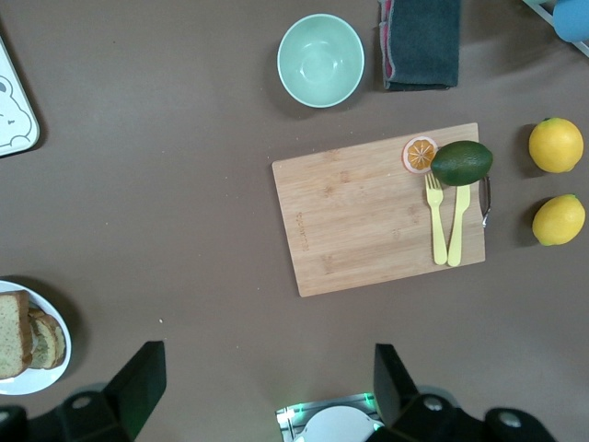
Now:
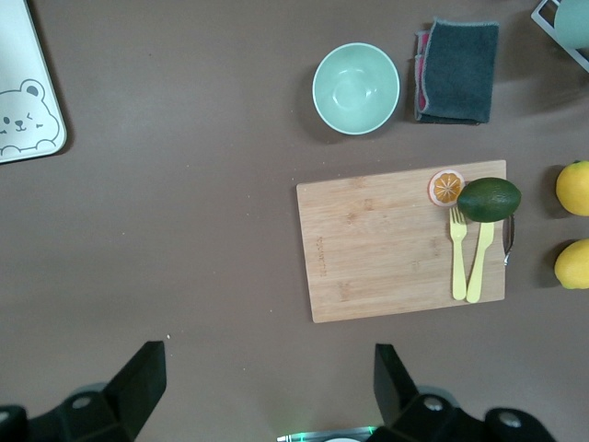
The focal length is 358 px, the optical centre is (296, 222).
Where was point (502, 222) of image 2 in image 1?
[478, 184]
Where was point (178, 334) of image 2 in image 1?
[170, 318]
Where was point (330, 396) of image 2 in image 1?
[323, 367]
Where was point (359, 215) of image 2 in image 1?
[336, 187]
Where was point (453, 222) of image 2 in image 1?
[429, 188]
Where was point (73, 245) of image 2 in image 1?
[58, 238]
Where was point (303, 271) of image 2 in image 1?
[286, 247]
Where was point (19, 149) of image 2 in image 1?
out of view
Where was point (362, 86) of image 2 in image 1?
[328, 58]
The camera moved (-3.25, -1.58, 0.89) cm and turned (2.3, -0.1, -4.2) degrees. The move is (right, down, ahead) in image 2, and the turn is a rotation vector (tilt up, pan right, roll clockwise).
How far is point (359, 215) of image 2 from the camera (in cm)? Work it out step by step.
Same point in image 1: (336, 187)
Lens distortion: small
Without the rotation = (336, 187) rotated by (-2.3, 0.1, 4.2) degrees = (338, 204)
Shift in x = 338 - 359 = -21 px
Pixels from centre = 338 - 296 = 42 px
Depth = (focal length · move right - pixels from centre · move ahead) / shift = (358 · (-3.25) - 42 · 0.89) / (-21) = (-1163.5 - 37.38) / (-21) = -1200.88 / (-21) = 57.2 cm
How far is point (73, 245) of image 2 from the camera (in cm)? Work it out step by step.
Same point in image 1: (58, 238)
Lens distortion: small
Without the rotation = (58, 238) rotated by (-2.3, 0.1, 4.2) degrees = (57, 235)
Shift in x = 57 - 73 = -16 px
Pixels from centre = 57 - 296 = -239 px
Depth = (focal length · move right - pixels from centre · move ahead) / shift = (358 · (-3.25) - (-239) · 0.89) / (-16) = (-1163.5 - (-212.71)) / (-16) = -950.79 / (-16) = 59.4 cm
